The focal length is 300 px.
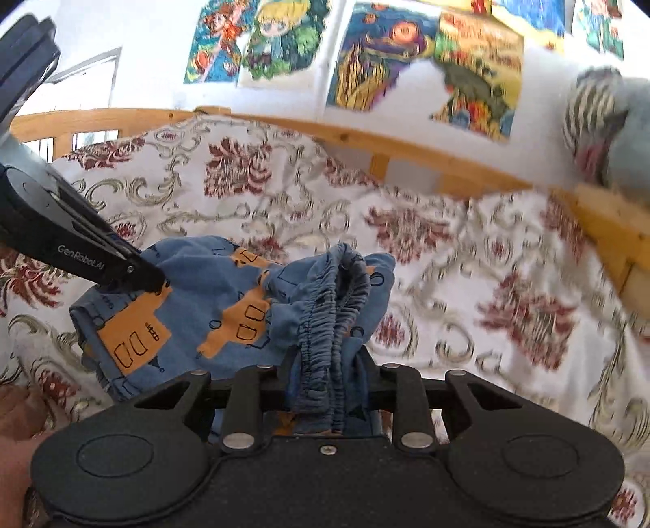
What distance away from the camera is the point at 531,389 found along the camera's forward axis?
23.5 cm

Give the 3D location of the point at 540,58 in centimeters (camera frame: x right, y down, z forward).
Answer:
(62.7, -65.5, 55.1)

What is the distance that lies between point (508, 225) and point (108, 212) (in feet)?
2.301

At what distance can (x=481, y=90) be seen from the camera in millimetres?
661

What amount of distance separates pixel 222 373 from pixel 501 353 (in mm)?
271

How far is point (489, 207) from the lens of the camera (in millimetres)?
596

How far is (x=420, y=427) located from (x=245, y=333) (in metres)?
0.148

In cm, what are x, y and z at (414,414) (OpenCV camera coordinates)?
(2.1, 3.3, 6.6)

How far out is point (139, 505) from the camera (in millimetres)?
32

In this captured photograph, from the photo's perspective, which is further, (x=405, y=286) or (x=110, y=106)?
(x=110, y=106)

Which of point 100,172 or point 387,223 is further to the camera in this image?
point 387,223

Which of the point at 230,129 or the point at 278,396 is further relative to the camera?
the point at 230,129

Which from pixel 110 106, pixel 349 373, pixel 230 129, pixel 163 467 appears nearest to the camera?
pixel 163 467

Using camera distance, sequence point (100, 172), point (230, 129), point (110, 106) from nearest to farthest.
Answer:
point (100, 172) < point (230, 129) < point (110, 106)

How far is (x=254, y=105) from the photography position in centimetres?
84.2

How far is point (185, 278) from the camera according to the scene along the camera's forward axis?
0.211m

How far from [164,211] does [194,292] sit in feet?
1.020

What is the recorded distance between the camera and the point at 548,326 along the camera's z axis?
0.316 meters

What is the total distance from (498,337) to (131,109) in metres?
0.871

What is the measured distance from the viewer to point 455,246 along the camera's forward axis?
0.492 meters

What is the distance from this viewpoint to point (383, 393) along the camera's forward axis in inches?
3.51

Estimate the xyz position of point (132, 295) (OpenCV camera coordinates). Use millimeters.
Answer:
(-134, 11, 177)

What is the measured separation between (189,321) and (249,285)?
0.050 metres
